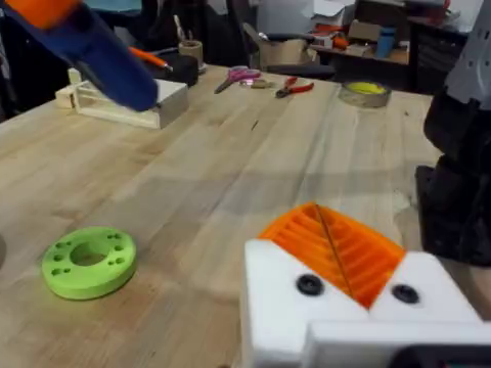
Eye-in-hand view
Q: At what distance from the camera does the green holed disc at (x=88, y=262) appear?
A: 38.3 centimeters
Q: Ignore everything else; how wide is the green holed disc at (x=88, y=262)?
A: 8.8 centimeters
